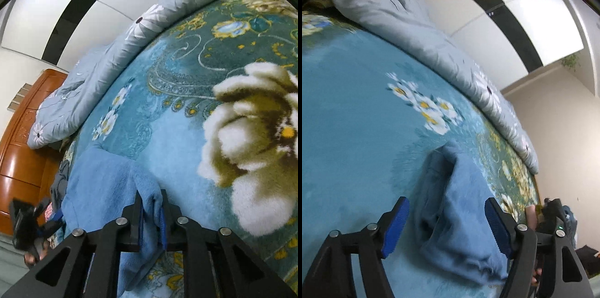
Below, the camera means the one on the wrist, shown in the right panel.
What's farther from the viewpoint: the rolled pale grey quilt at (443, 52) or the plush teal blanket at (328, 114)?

The rolled pale grey quilt.

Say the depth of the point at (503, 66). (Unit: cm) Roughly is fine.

152 centimetres.

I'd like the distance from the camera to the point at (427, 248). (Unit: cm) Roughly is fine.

12 centimetres.

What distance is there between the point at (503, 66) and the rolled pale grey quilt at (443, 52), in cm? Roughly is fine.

150 centimetres.

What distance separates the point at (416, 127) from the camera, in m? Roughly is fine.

0.25 metres.

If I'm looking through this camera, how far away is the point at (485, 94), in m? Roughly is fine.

0.53 metres.

